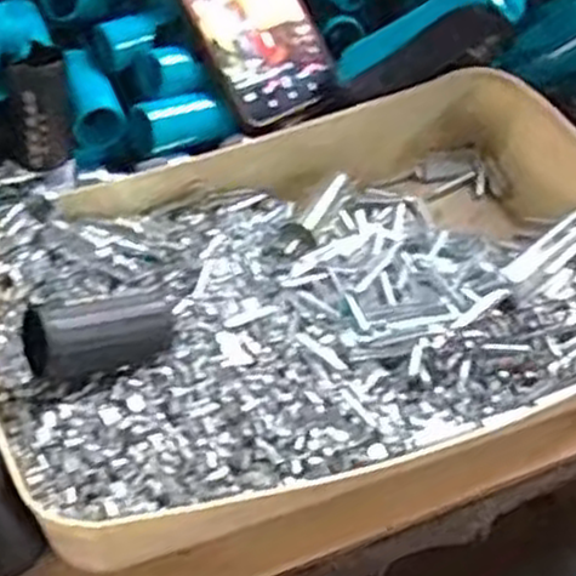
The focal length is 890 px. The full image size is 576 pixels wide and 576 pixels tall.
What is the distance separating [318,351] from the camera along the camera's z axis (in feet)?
1.377

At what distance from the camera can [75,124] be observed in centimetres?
49.3

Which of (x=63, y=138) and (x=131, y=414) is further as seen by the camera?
(x=63, y=138)

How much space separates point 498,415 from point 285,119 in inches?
8.81

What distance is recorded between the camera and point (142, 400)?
397mm

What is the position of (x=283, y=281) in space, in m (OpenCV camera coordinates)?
(-0.003, -0.003, 0.470)

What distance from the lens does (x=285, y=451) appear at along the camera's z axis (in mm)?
379

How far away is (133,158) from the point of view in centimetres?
52.4

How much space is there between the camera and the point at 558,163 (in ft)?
1.673

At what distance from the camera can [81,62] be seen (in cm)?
52.1

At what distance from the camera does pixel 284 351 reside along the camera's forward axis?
422 millimetres

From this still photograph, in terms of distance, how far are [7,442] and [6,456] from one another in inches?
0.47

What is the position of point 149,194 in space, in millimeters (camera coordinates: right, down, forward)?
(-79, -53, 507)

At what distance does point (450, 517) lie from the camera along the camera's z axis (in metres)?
0.412

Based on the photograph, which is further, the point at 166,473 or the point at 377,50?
the point at 377,50

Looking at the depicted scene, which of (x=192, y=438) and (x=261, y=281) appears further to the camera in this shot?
(x=261, y=281)

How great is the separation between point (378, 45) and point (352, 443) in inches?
10.21

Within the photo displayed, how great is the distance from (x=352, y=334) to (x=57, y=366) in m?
0.138

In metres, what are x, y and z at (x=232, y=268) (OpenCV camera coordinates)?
(-0.031, -0.011, 0.489)

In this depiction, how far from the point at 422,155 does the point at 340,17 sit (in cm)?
10.2

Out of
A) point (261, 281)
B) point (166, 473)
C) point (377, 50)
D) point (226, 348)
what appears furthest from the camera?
point (377, 50)

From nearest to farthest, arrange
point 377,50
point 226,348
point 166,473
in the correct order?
point 166,473
point 226,348
point 377,50

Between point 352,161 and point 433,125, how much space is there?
5.6 centimetres
